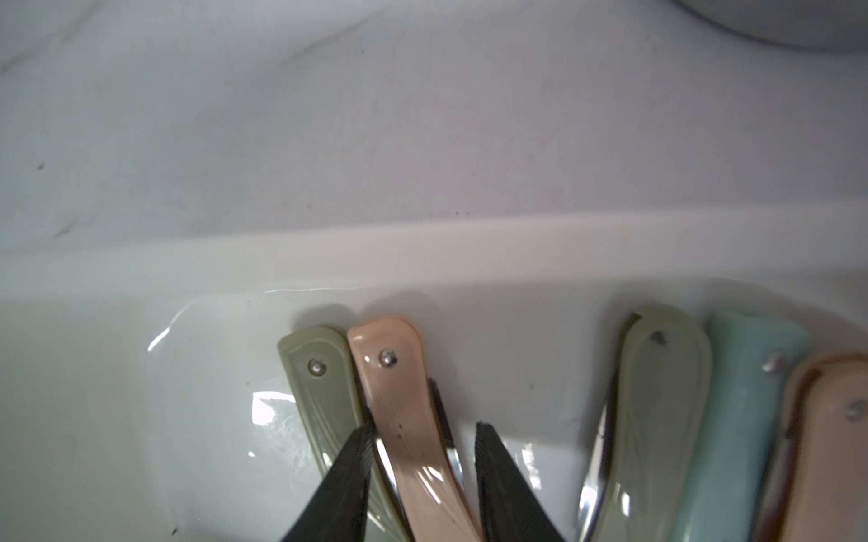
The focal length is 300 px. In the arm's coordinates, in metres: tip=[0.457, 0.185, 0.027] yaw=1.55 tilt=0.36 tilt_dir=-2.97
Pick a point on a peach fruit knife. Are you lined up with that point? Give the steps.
Peach fruit knife: at (403, 403)
Going straight down, the gripper lands at: (425, 444)
Gap right in the image ≈ -0.007 m
Gap up in the image ≈ 0.013 m
Image right, in the arm's axes = (cos(yaw), sin(yaw)) = (cos(1.55), sin(1.55)) = (0.021, 1.000)
Image up, in the arm's axes = (-sin(yaw), cos(yaw)) = (-1.000, 0.021)
Move = gap right · image right + gap up · image up = -0.007 · (0.021, 1.000) + 0.013 · (-1.000, 0.021) = (-0.013, -0.007) m
Target = tip + move = (0.457, 0.185) + (-0.013, -0.007) = (0.444, 0.178) m
Length of the move = √((-0.013)² + (-0.007)²) = 0.015 m
Lined up (within 0.02 m)? 0.015 < 0.02, so yes
